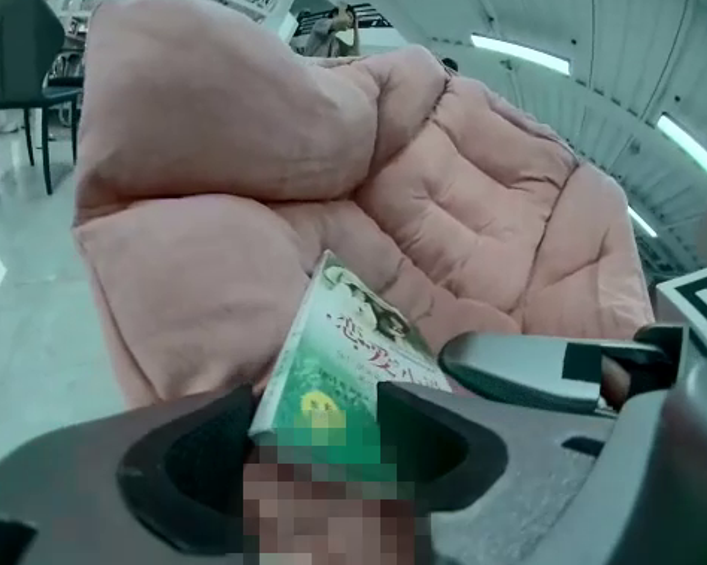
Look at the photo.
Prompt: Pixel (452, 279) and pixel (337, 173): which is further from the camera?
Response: pixel (452, 279)

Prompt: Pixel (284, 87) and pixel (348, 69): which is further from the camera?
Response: pixel (348, 69)

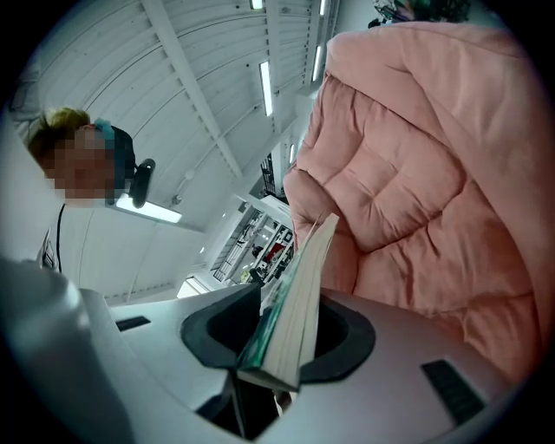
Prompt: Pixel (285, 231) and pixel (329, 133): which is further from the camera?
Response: pixel (285, 231)

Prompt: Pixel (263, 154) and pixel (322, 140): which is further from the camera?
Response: pixel (263, 154)

